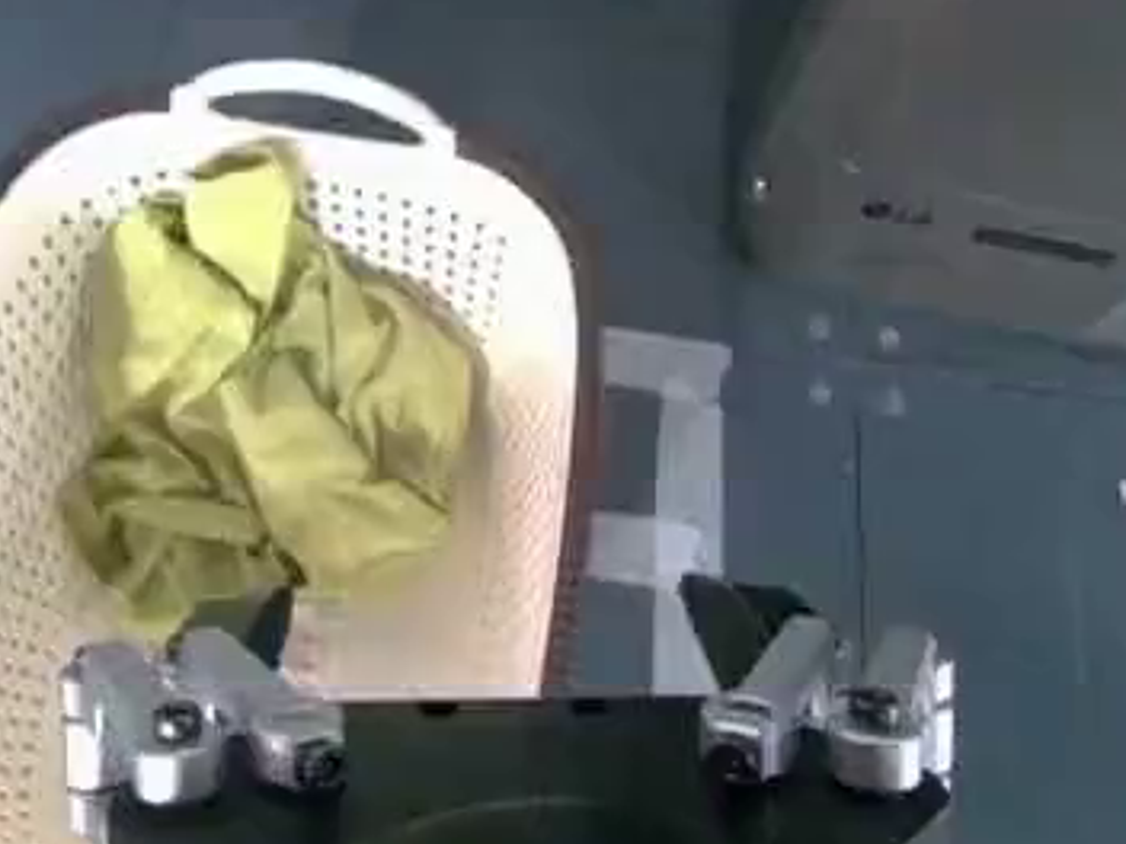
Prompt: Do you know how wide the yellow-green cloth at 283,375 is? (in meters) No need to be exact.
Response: ~0.22 metres

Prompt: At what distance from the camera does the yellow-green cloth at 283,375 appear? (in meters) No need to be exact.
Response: ~0.53 metres

